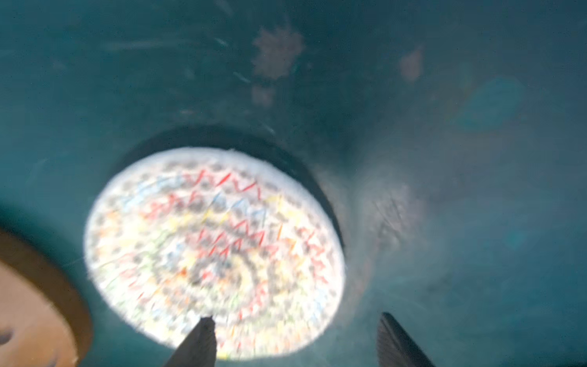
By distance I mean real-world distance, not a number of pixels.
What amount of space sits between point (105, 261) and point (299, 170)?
0.088 m

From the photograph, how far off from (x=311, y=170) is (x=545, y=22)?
78 mm

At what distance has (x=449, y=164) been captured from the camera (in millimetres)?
93

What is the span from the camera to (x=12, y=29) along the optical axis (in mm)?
80

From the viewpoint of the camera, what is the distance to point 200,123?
0.090 m

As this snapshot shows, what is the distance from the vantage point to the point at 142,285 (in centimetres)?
11.5

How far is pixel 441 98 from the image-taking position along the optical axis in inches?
3.31

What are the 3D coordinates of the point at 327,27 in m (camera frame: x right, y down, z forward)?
(0.010, -0.043, 0.077)

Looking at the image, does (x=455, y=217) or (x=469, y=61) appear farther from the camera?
(x=455, y=217)

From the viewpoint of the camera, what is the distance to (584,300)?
0.117m

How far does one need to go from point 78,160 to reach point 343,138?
9.8 cm

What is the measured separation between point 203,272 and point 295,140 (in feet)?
0.212

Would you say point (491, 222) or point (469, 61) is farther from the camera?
point (491, 222)

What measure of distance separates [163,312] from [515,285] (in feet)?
0.510

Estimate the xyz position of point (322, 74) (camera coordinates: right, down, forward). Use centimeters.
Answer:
(0.9, -3.2, 8.2)

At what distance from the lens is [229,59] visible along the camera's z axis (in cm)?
8.2

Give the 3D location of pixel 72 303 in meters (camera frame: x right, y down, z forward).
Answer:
(-0.104, 0.053, 0.125)

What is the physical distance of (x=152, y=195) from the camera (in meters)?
0.096

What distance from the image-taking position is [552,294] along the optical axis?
116 mm

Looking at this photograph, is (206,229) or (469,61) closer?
(469,61)

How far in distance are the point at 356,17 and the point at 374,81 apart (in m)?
0.018
